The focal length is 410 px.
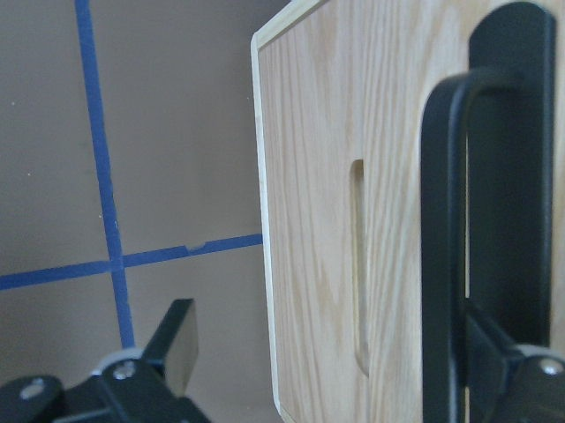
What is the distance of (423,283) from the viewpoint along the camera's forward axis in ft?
0.441

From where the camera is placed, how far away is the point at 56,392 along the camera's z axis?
0.093m

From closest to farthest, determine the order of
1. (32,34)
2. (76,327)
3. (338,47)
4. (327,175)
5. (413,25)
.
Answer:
(413,25), (338,47), (327,175), (32,34), (76,327)

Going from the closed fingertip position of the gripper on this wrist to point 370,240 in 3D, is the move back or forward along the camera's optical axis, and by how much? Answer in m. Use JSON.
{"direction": "forward", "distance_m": 0.057}

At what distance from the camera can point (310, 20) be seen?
252mm

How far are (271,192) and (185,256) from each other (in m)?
0.088

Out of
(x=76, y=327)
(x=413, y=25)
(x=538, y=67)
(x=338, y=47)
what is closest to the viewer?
(x=538, y=67)

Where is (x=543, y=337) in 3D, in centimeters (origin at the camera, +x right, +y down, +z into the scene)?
(8.1, 4.1, 13.2)

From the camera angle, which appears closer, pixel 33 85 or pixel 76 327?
pixel 33 85

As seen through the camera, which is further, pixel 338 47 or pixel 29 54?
pixel 29 54

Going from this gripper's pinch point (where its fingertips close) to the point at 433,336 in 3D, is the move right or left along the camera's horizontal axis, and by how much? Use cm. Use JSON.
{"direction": "right", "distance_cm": 3.5}

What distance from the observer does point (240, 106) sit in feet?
1.138

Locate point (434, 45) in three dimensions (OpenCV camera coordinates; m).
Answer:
(0.058, -0.066, 0.164)

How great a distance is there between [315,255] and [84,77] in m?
0.209

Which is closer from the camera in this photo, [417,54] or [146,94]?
[417,54]

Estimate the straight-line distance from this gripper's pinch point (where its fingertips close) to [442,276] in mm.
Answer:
52

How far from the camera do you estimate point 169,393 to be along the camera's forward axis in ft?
0.296

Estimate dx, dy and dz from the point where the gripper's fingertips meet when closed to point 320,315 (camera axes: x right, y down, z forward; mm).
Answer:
(9, 33, 120)

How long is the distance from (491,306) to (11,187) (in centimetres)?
30.2

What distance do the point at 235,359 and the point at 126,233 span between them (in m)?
0.146

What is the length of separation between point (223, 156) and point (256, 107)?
1.96 inches

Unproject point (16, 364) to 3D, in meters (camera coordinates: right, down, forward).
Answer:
(-0.197, 0.111, 0.296)

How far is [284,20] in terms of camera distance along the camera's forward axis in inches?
11.12

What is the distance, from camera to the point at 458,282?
12.5 cm

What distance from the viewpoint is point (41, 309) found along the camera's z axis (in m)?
0.300

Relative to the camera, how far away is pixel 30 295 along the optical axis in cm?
29.6

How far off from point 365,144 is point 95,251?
21.9cm
